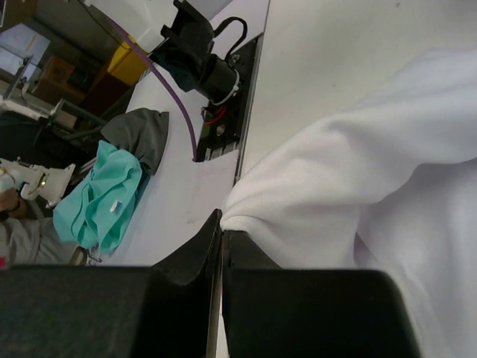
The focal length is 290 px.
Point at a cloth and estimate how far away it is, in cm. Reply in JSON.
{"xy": [93, 216], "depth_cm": 61.9}
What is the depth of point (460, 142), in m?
0.183
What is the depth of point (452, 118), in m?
0.173
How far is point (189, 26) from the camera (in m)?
0.384
